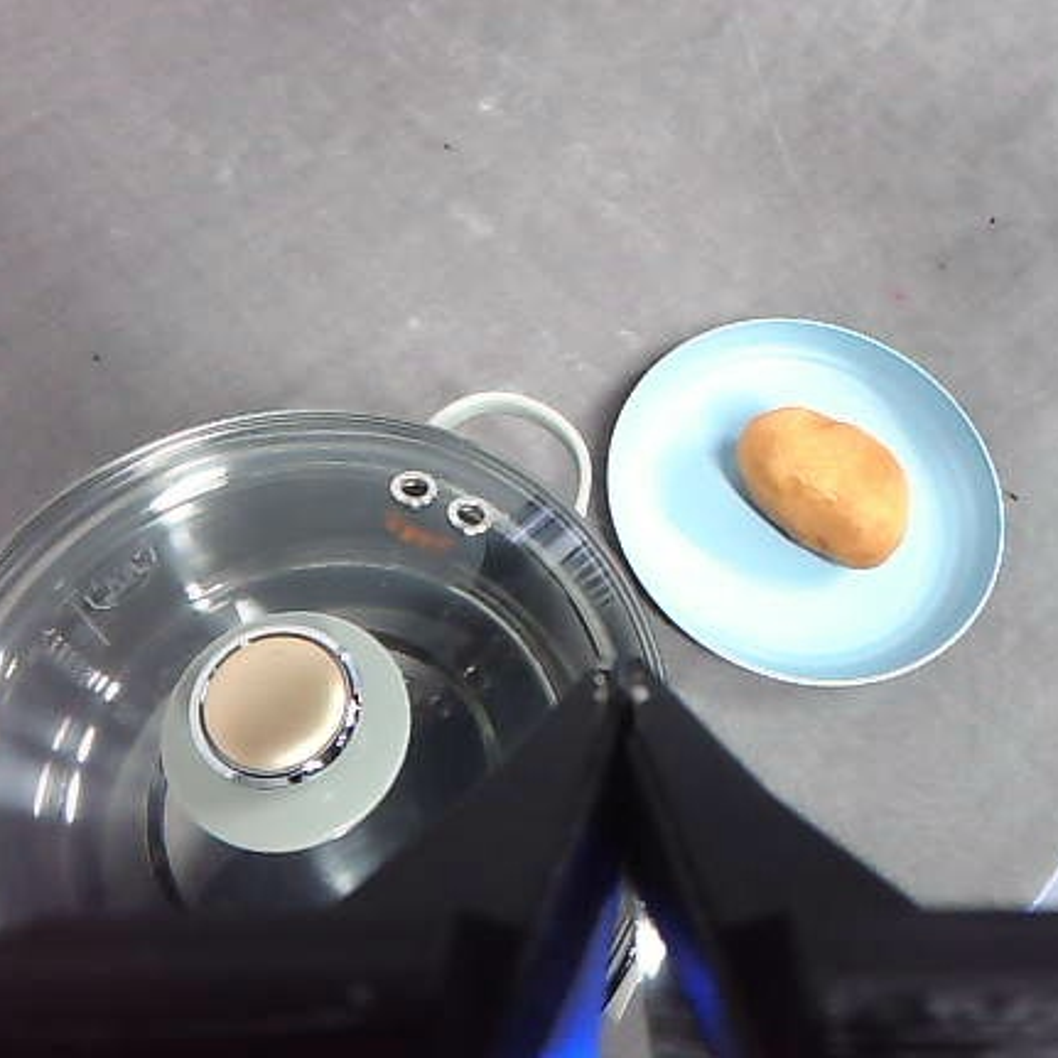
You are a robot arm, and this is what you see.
**Question:** To make space for a caption beside the lid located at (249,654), away from the potato, should the image be padded on the right or left edge?
**Answer:** left

**Question:** Would making a life-size cutout of the plate located at (794,617) as large as the potato really is require scaling it up?
**Answer:** no

**Question:** If both were moved onto an empty tray, which would take up more of its surface, the plate located at (794,617) or the potato?
**Answer:** the plate

**Question:** If this photo were cut into a left photo and a right photo, which one, left or right, would the potato mostly fit into?
**Answer:** right

**Question:** Moving the lid away from the photo's centre by pulling: which side is the puller on, left or right?
**Answer:** left

